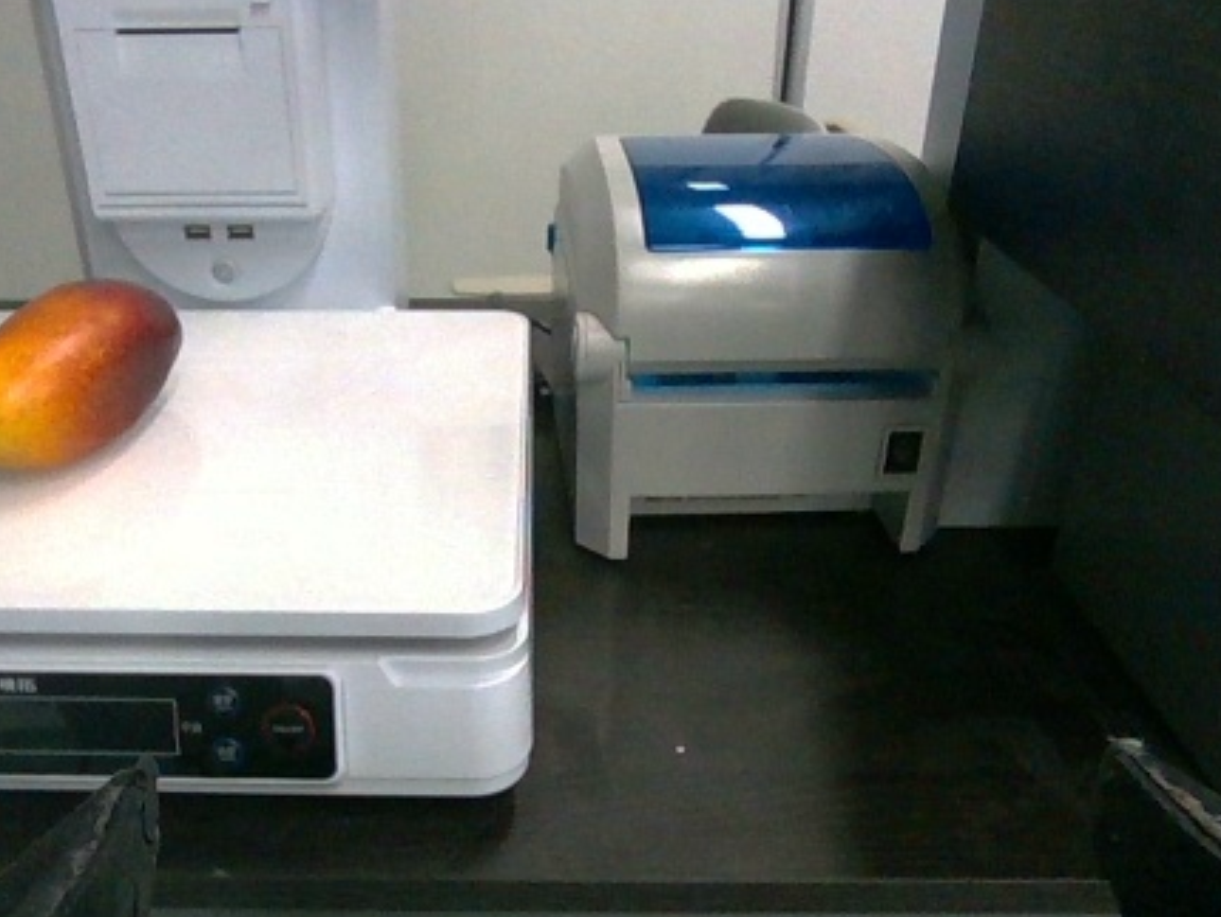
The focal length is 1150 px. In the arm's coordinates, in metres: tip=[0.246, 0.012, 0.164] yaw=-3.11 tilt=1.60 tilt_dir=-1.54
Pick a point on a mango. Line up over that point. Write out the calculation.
Mango: pixel (58, 376)
Where the gripper would land: below the picture
Error right in the picture: about -0.178 m
Error up in the picture: about 0.315 m
Picture right, in the arm's axes = (cos(yaw), sin(yaw)) = (cos(-3.11), sin(-3.11)) = (-1.000, -0.032)
Picture up, in the arm's axes = (-sin(yaw), cos(yaw)) = (0.032, -1.000)
Move = error right * picture right + error up * picture up = -0.178 * (-1.000, -0.032) + 0.315 * (0.032, -1.000) = (0.188, -0.309) m
New position = tip + move = (0.246, 0.012) + (0.188, -0.309) = (0.434, -0.297) m
Distance to move = sqrt(0.188^2 + (-0.309)^2) = 0.362 m
Lined up before moving (within 0.02 m)? 0.362 >= 0.02, so no
